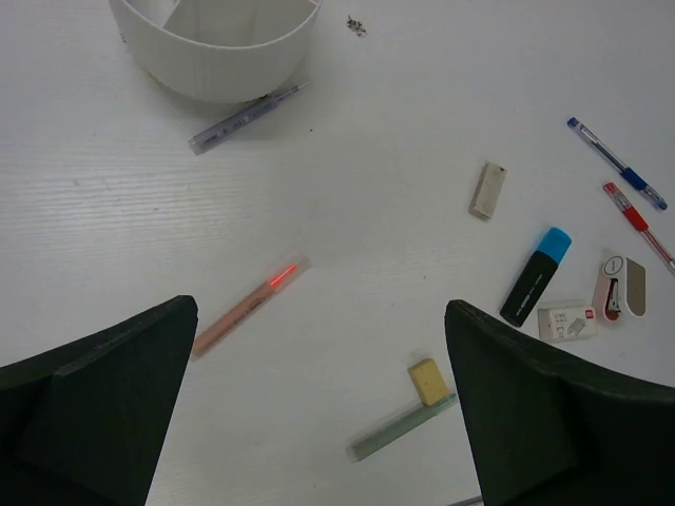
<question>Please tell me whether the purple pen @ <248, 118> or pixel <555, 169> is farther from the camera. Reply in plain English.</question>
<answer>The farther one is pixel <555, 169>.</answer>
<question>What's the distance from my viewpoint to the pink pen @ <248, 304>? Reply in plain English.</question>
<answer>Looks like 32.1 cm.</answer>
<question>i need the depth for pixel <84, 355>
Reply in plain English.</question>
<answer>It's about 9.0 cm away.</answer>
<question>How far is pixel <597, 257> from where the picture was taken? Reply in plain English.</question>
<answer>Estimated at 42.3 cm.</answer>
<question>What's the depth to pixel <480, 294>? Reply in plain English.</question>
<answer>Its depth is about 38.0 cm.</answer>
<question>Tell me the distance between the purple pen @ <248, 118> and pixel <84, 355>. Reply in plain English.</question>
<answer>I get 29.0 cm.</answer>
